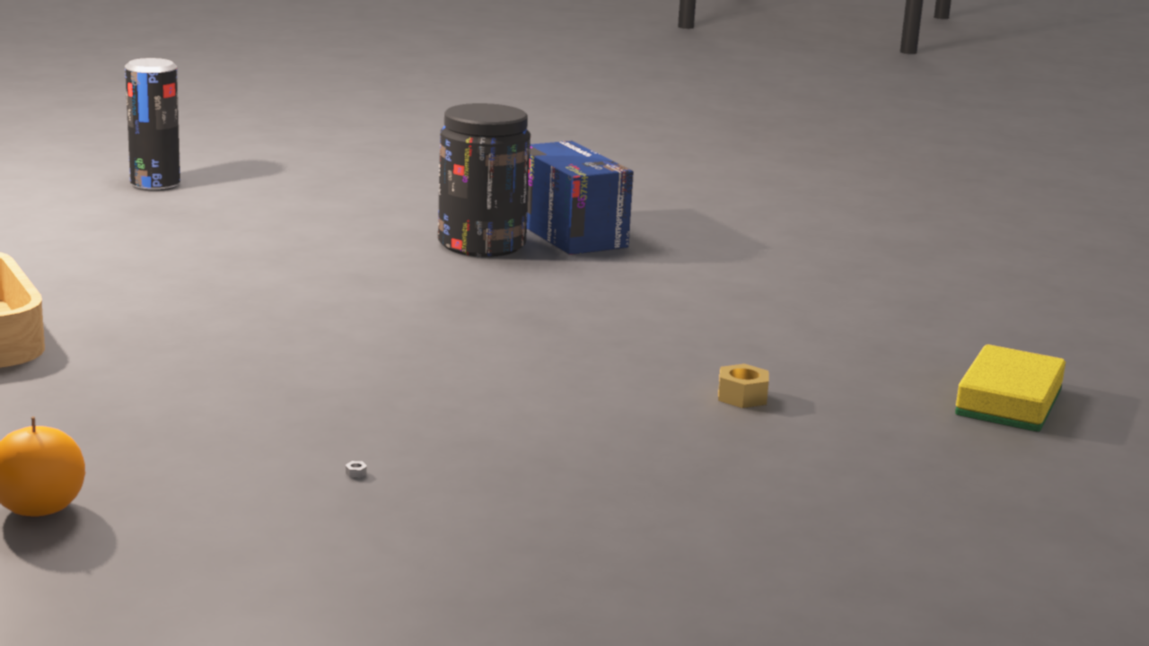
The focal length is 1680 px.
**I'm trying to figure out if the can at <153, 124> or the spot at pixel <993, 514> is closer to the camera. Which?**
spot at pixel <993, 514>

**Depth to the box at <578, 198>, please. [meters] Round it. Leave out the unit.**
1.6

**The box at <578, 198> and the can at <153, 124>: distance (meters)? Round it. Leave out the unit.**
0.5

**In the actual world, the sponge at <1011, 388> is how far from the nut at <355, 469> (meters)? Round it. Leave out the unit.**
0.5

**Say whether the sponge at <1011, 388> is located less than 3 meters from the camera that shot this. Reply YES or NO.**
YES

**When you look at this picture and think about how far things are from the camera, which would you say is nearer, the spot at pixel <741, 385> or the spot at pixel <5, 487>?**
spot at pixel <5, 487>

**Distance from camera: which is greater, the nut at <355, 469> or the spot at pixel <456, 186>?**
spot at pixel <456, 186>

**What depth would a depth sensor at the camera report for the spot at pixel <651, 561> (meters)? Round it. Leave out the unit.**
1.1

